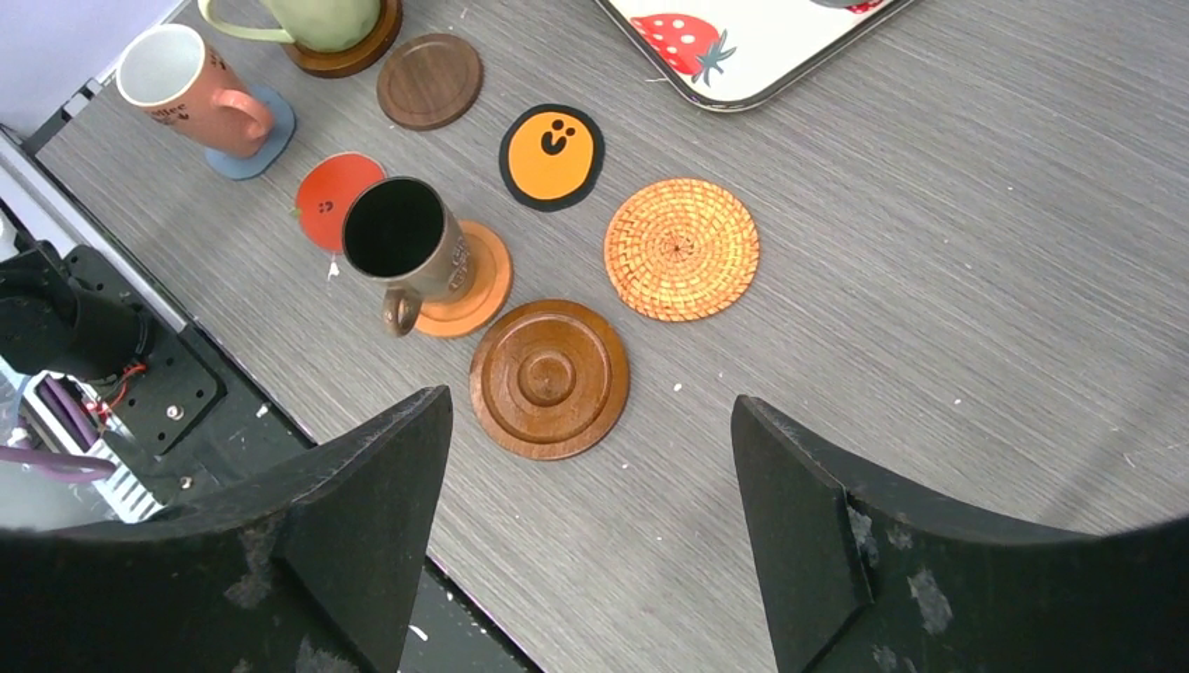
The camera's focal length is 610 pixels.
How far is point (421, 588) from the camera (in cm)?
39.3
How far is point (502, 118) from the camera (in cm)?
47.9
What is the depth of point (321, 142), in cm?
50.0
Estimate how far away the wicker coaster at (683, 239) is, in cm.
42.0
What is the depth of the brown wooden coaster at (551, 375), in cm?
41.1
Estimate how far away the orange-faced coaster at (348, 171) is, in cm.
49.1
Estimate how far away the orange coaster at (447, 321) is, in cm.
44.7
